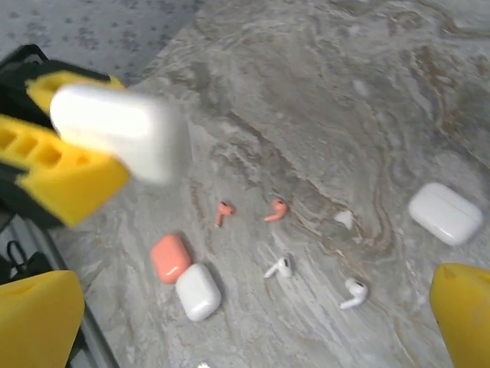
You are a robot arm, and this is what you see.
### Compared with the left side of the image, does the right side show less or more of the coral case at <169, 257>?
less

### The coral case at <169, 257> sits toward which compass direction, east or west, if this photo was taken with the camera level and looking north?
west

